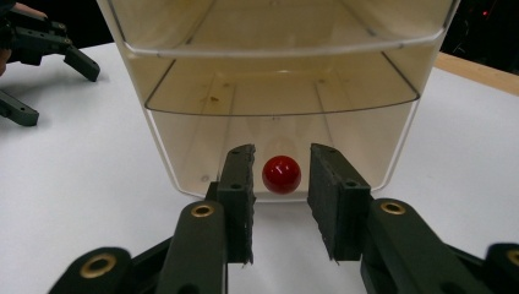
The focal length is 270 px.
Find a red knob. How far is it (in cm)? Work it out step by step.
Pixel: (282, 173)
Opposite edges: (262, 175), (300, 175)
Size in pixels = 300 - 262 = 38 px
Actual size: about 1.4 cm
Distance from the camera = focal length * actual size / size in pixels = 270 * 1.4 / 38 = 9.9 cm
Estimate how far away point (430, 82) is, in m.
0.28
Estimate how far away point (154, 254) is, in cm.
6.3
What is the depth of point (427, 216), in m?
0.16
